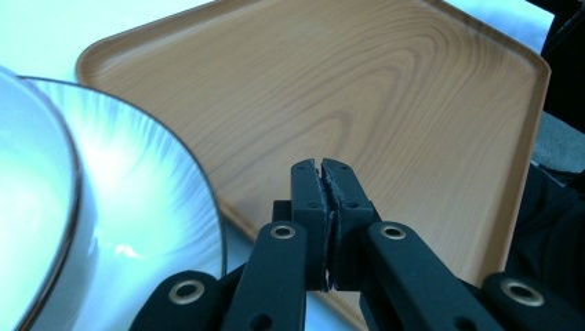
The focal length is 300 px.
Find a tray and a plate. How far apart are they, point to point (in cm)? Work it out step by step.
Tray: at (384, 86), depth: about 24.2 cm
Plate: at (157, 232), depth: about 12.6 cm
Gap across the image: about 16.1 cm
Depth gap = 24.2 - 12.6 = 11.6 cm
Distance = sqrt(gap across the image^2 + depth gap^2) = sqrt(16.1^2 + 11.6^2) = 19.8 cm
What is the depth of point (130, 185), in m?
0.136
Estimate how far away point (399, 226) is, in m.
0.072
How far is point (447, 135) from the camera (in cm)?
22.5
